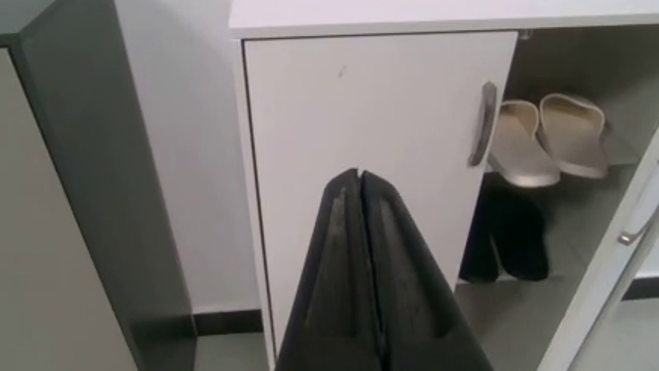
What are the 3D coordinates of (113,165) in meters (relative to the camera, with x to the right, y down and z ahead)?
(-0.267, -0.025, 0.610)

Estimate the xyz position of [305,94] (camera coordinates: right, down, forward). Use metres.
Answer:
(-0.023, -0.082, 0.456)

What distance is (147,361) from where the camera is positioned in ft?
2.309

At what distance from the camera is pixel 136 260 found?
26.93 inches

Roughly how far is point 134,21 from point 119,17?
1.9 cm

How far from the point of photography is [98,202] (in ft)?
1.832

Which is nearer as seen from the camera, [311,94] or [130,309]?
[311,94]

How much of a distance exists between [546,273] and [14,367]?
776mm

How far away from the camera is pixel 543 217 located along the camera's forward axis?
2.809 feet

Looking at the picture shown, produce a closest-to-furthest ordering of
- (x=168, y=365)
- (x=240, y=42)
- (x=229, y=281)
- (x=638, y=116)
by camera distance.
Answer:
(x=240, y=42) → (x=638, y=116) → (x=168, y=365) → (x=229, y=281)

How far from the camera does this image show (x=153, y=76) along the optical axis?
72.5 cm

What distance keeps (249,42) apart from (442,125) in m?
0.203

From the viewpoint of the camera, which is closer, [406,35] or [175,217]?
[406,35]

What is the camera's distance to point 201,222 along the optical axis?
2.952ft

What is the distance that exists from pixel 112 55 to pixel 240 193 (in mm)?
315

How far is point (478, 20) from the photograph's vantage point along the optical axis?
17.18 inches

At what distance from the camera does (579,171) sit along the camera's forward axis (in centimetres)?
59.8
